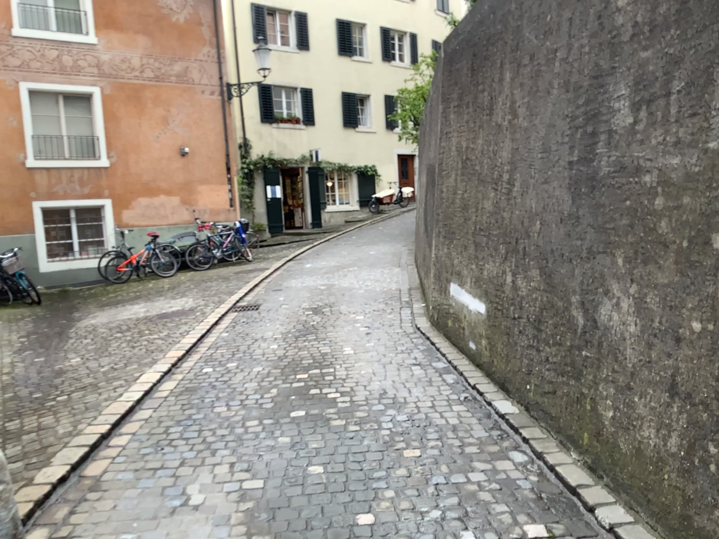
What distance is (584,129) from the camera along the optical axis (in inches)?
117

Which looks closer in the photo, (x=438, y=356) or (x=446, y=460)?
(x=446, y=460)

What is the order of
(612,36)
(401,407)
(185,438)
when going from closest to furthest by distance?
(612,36) < (185,438) < (401,407)

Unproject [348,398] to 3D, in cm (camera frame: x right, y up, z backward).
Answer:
(-4, -89, -411)

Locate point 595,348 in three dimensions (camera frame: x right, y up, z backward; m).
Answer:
(1.15, -0.37, -2.83)

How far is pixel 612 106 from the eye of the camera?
108 inches

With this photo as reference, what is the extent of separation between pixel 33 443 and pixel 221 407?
44.9 inches

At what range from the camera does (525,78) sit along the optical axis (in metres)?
3.70

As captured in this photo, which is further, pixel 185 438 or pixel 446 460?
pixel 185 438

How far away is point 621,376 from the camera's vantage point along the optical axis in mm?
2619

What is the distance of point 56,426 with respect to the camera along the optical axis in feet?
12.3

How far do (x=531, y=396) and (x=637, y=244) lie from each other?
4.39ft

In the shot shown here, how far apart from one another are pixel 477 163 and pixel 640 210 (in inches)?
83.8

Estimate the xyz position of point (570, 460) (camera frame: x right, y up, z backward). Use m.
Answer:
(1.08, -0.95, -2.96)

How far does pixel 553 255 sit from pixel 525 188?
0.58 metres

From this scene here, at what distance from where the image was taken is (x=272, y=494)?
286 cm

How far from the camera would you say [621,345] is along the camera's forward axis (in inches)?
103

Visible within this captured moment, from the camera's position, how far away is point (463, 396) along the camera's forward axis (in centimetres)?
405

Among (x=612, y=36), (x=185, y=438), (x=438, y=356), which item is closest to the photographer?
(x=612, y=36)

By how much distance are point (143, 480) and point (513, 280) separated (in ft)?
8.05

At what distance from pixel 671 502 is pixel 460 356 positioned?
259 centimetres

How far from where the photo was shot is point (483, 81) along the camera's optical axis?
14.7 ft
